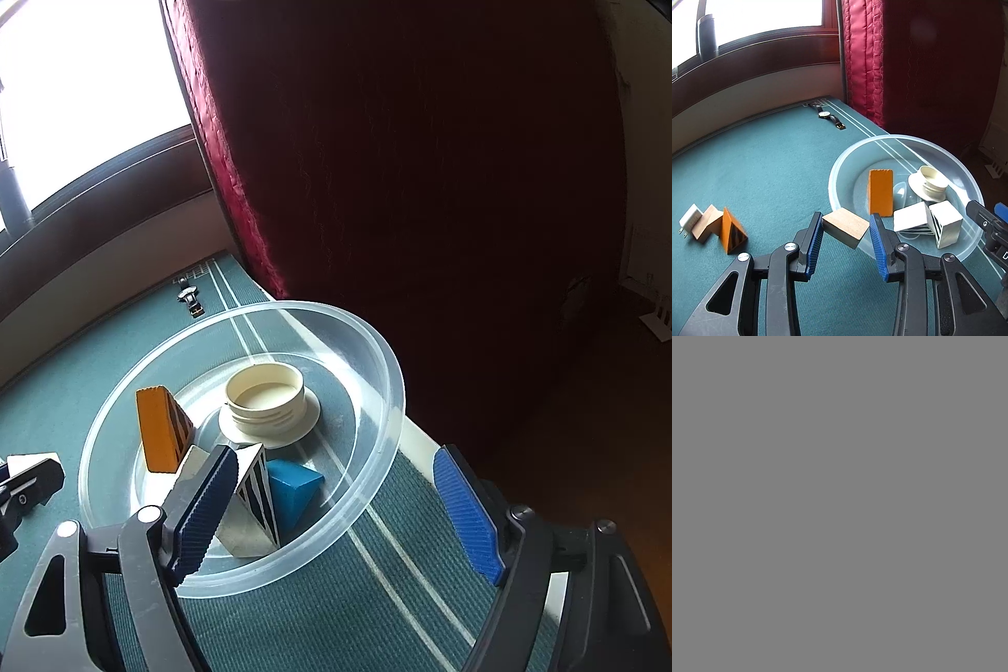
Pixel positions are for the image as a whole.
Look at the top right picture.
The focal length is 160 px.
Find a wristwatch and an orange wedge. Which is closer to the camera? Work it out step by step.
Wristwatch: pixel (828, 116), depth: about 37.7 cm
Orange wedge: pixel (880, 192), depth: about 19.4 cm
Compare the depths: 19.4 < 37.7
Closer: orange wedge
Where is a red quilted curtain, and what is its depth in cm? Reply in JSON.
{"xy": [897, 65], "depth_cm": 28.3}
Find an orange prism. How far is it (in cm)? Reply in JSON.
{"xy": [730, 233], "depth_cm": 14.0}
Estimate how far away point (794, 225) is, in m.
0.185
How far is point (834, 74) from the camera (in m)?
0.482
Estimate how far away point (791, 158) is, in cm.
27.4
